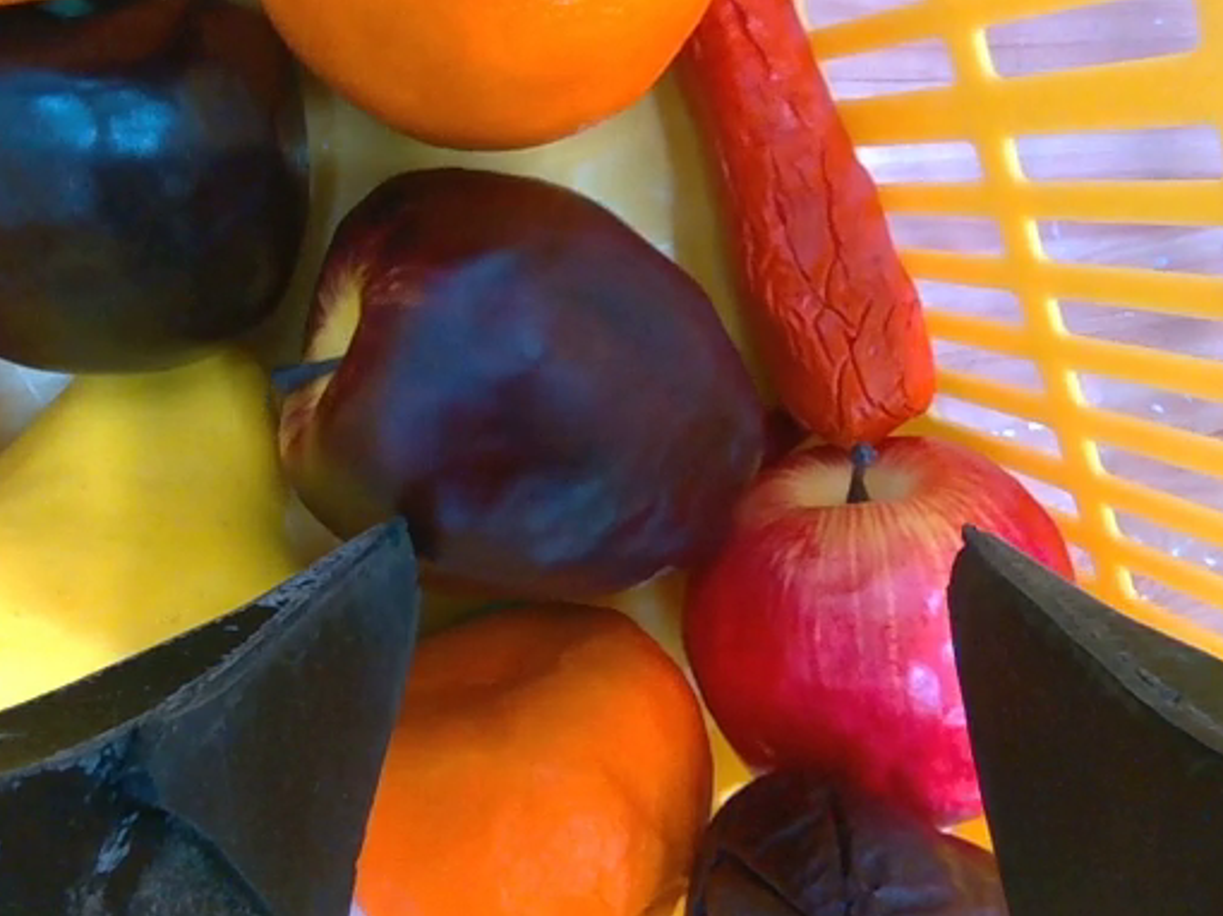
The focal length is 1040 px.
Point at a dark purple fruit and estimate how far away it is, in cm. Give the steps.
Pixel: (77, 128)
Endpoints: (52, 3), (116, 369)
Apparent span = sqrt((116 - 52)^2 + (369 - 3)^2) = 372 px
True span: about 5.2 cm
Depth = focal length * true span / apparent span = 1040 * 5.2 / 372 = 14.5 cm
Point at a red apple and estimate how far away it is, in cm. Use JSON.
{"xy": [818, 595], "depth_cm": 18.2}
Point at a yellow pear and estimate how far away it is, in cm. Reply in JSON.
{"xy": [104, 538], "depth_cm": 15.2}
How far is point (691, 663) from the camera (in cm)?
20.4
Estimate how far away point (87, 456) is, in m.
0.160
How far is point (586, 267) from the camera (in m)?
0.156
